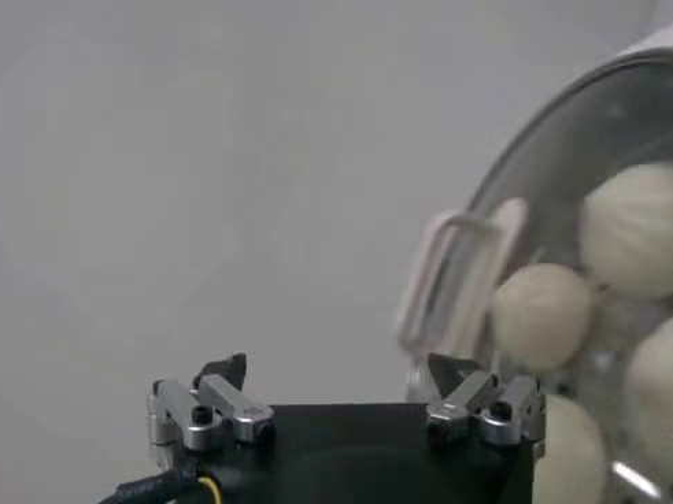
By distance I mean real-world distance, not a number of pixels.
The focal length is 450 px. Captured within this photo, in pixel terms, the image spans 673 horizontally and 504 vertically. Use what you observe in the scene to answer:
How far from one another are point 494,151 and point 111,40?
1.707 feet

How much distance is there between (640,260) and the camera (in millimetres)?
263

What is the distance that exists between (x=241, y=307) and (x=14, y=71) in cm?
41.7

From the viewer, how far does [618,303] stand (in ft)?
0.977

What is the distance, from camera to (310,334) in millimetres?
609

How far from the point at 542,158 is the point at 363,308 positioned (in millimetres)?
329

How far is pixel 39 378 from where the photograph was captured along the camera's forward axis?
0.563m

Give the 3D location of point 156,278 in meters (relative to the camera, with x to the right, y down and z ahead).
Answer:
(-0.236, 0.035, 0.580)

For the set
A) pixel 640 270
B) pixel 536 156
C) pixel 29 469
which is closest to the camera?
pixel 640 270

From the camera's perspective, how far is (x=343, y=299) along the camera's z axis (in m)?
0.612

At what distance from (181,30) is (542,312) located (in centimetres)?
53.7

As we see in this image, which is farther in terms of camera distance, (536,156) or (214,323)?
(214,323)

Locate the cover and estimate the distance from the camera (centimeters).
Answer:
[618, 245], 27.1 centimeters

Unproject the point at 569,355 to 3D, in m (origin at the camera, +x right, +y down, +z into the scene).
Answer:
(0.163, 0.073, 0.326)

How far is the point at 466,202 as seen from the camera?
24.33 inches

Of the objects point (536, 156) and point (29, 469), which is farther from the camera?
point (29, 469)

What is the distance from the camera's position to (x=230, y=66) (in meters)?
0.583

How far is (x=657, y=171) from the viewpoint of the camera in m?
0.270
